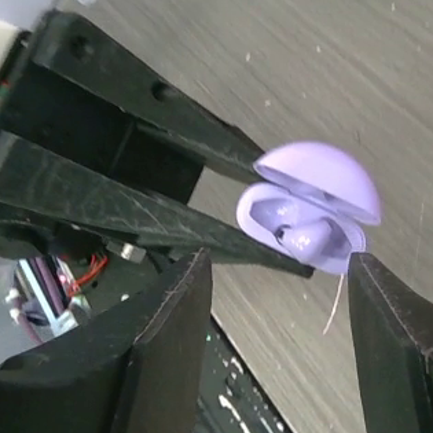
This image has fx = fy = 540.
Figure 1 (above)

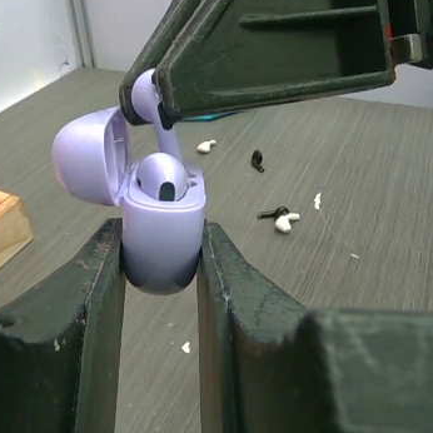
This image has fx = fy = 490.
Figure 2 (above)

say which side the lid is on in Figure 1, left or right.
Right.
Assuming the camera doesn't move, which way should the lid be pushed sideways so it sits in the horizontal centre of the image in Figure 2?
Right.
